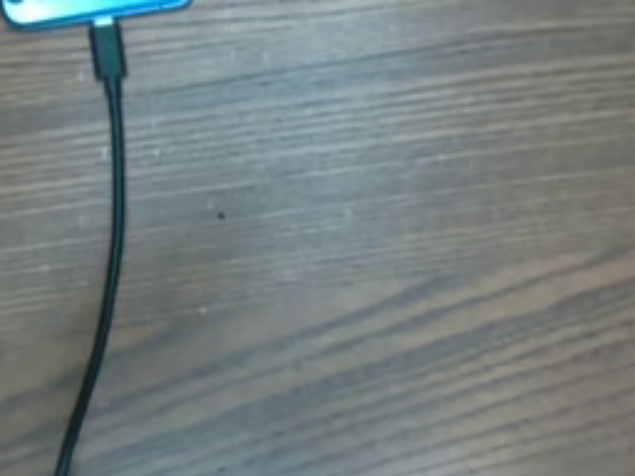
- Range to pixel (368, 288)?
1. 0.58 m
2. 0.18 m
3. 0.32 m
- 3.
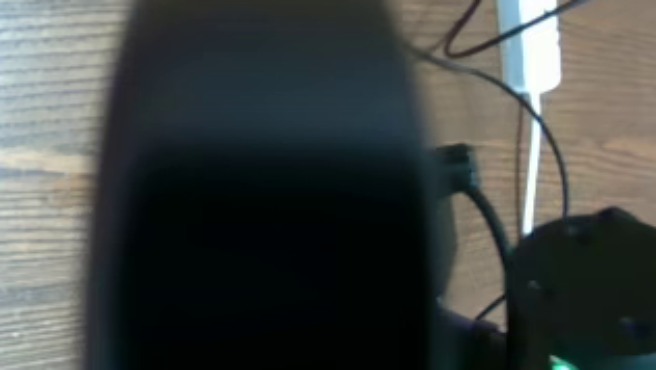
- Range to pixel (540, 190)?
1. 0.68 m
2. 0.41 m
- 1.
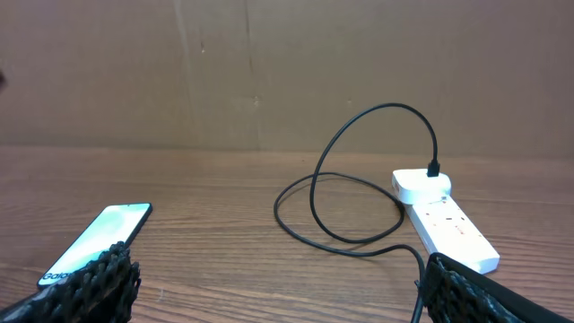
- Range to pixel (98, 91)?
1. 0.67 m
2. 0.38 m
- 1.
